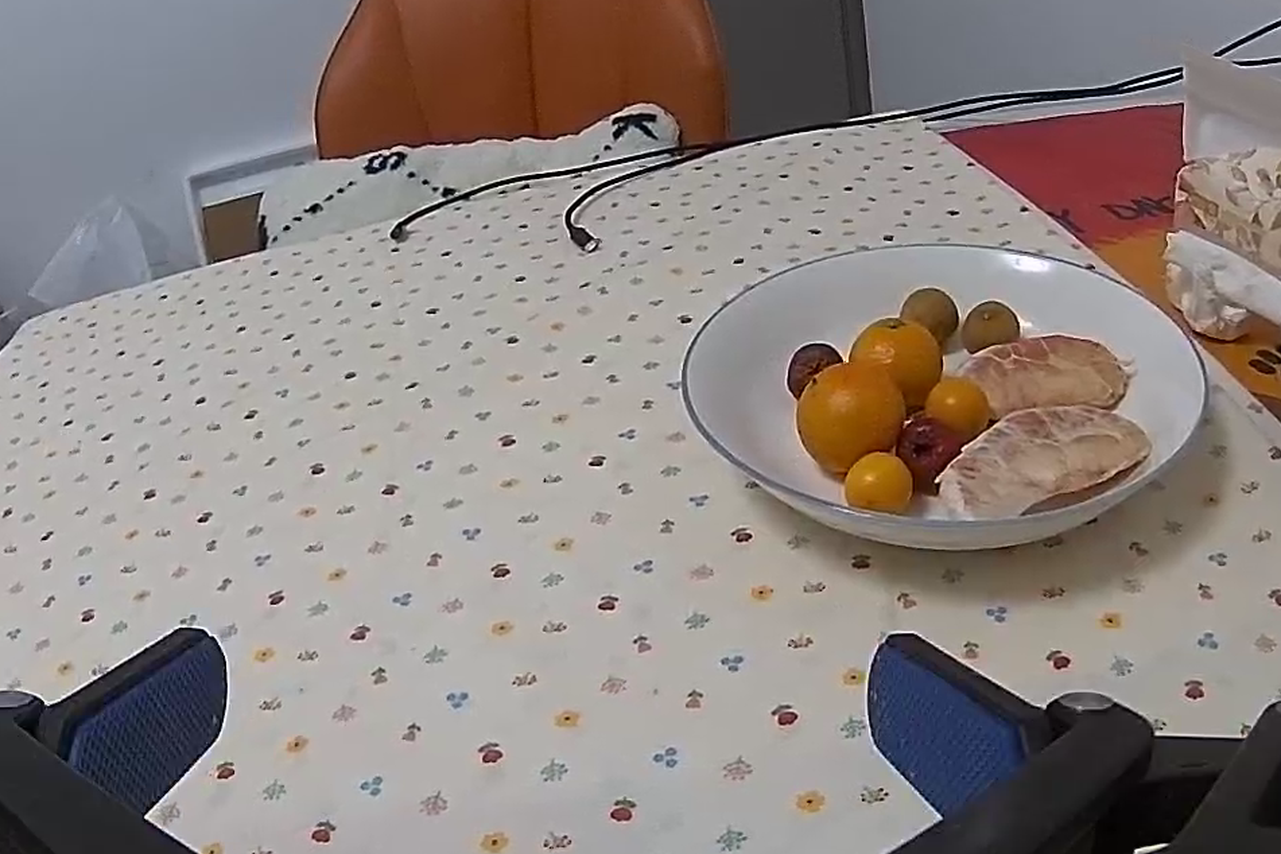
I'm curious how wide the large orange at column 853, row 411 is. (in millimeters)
Around 40 millimeters.
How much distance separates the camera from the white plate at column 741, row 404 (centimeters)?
Around 40.2 centimeters.
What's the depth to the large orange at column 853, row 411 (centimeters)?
Around 35.5 centimeters.
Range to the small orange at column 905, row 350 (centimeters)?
Around 38.6 centimeters.
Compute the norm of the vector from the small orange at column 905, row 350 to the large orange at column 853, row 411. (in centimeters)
Around 5.1 centimeters.
